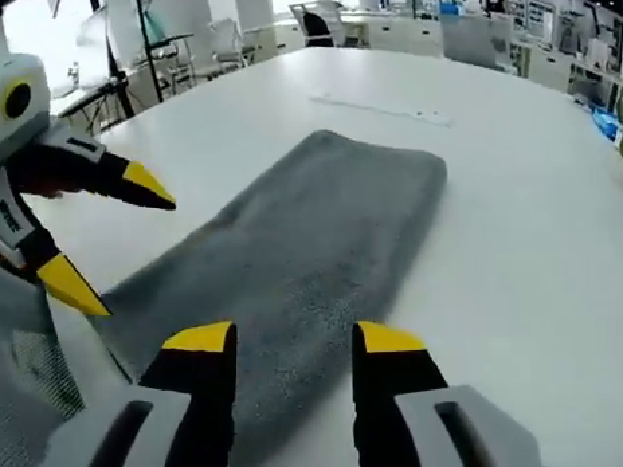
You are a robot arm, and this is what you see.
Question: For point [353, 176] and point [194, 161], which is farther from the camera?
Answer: point [194, 161]

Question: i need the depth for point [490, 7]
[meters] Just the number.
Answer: 3.394

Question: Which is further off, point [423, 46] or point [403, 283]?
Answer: point [423, 46]

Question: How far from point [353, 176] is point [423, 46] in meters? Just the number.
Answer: 2.530

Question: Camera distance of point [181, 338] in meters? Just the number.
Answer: 0.090

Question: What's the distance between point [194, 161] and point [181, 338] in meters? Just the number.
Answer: 0.358

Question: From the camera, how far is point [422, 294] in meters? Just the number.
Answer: 0.208

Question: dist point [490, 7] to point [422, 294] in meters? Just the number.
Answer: 6.517

